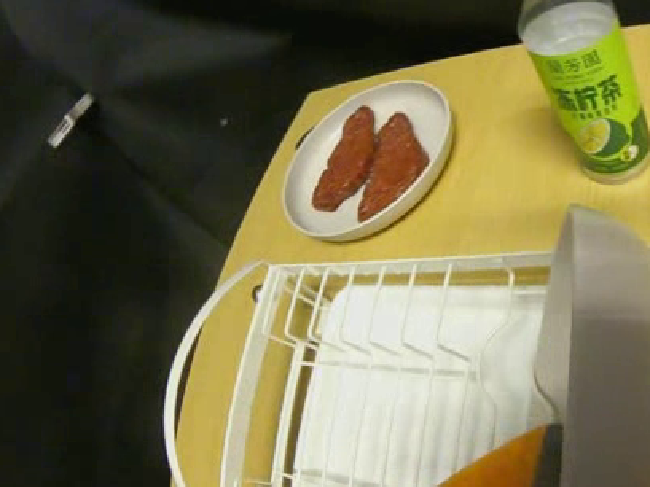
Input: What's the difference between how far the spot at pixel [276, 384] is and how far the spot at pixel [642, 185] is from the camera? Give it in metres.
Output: 0.145 metres
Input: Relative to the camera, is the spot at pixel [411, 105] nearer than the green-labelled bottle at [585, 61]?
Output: no
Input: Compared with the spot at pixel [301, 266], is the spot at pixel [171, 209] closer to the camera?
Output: no
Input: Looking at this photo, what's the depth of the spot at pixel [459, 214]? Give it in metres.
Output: 0.432 metres
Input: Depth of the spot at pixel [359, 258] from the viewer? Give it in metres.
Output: 0.479 metres
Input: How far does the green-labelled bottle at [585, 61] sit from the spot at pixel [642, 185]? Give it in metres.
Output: 0.138 metres
